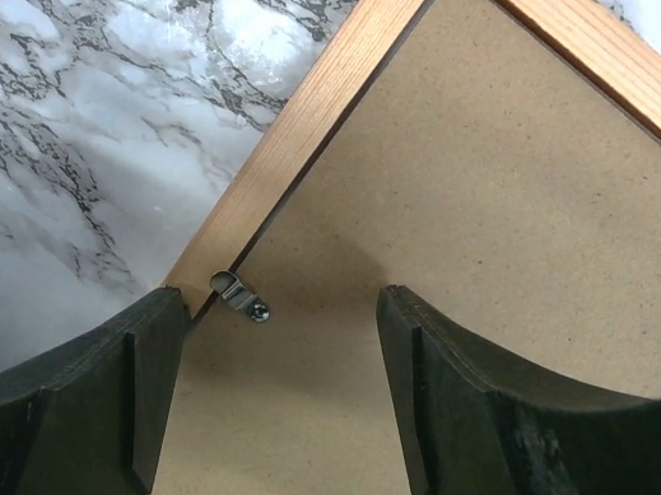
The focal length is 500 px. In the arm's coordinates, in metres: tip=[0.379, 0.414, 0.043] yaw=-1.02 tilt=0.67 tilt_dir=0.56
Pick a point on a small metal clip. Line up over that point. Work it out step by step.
Small metal clip: at (237, 294)
Spot straight below the gripper: (282, 288)
Offset right in the image ≈ -0.013 m
Offset up in the image ≈ 0.000 m
Image right, in the arm's axes = (cos(yaw), sin(yaw)) = (cos(-1.02), sin(-1.02)) = (0.523, -0.852)
Image up, in the arm's axes = (-sin(yaw), cos(yaw)) = (0.852, 0.523)
Move = offset right × image right + offset up × image up = -0.013 × (0.523, -0.852) + 0.000 × (0.852, 0.523) = (-0.007, 0.011) m
Goal = tip + move = (0.379, 0.414) + (-0.007, 0.011) = (0.372, 0.425) m
Length of the move = √((-0.007)² + 0.011²) = 0.013 m
Lined up before moving (within 0.02 m)? 0.013 < 0.02, so yes
